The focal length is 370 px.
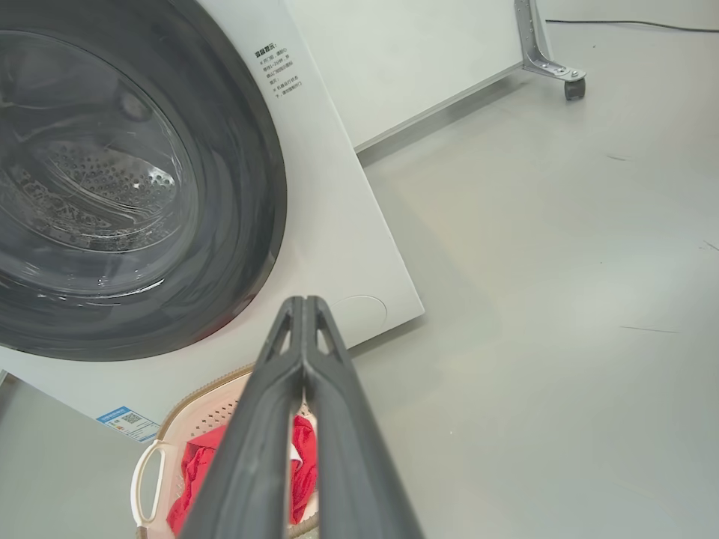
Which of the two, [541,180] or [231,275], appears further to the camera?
[541,180]

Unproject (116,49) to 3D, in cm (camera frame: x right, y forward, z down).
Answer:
(-21.9, 32.3, -20.0)

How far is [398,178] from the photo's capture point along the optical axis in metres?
1.079

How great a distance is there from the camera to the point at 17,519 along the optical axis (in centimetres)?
66.1

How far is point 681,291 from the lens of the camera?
1.734ft

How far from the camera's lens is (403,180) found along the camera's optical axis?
3.461 feet

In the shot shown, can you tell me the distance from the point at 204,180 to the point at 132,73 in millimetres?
116

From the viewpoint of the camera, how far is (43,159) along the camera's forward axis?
39.4cm

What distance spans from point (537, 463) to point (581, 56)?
3.842 ft

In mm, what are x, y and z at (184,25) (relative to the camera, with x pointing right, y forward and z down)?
(-151, 317, -212)

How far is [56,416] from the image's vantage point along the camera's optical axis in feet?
2.838

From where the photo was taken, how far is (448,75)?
1051 millimetres

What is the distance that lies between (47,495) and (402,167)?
1.197 meters

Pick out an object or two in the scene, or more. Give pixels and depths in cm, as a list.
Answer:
- basket [207,415]: 53.4 cm

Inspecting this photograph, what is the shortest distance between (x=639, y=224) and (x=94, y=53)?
2.526 feet

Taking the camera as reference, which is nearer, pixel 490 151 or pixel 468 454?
pixel 468 454

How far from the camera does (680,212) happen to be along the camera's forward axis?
624 millimetres

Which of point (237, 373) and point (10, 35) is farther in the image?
point (237, 373)
